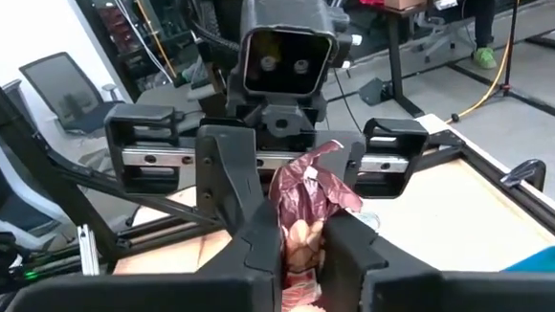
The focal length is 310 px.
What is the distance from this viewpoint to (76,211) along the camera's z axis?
565 millimetres

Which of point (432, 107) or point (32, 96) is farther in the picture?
point (32, 96)

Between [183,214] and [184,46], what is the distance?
9.549 feet

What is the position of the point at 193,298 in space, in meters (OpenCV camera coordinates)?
(-0.009, 0.016, 0.035)

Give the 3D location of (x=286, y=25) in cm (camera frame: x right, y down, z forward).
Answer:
(0.4, -6.4, 15.1)

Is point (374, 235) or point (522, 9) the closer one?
point (374, 235)

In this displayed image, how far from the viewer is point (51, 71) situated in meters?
2.794

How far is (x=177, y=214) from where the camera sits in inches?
23.55

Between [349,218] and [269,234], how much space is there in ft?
0.080

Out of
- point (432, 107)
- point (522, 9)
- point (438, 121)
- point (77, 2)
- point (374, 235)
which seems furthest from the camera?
point (522, 9)

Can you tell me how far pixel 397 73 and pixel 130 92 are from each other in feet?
8.949

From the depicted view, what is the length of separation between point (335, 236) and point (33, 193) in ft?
5.961

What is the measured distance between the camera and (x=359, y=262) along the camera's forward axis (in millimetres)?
64

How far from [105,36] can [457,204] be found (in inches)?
145.19

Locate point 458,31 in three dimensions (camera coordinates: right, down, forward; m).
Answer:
(1.791, -1.234, 3.071)

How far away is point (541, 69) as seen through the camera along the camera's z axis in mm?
2384

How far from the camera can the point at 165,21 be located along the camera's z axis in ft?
10.216

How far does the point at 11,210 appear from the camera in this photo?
1.457 m

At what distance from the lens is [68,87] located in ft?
9.450

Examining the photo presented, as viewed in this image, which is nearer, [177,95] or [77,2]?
[177,95]

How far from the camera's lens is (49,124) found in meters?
2.752

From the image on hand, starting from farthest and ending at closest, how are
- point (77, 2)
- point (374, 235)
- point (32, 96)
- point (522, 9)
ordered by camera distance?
point (522, 9), point (77, 2), point (32, 96), point (374, 235)
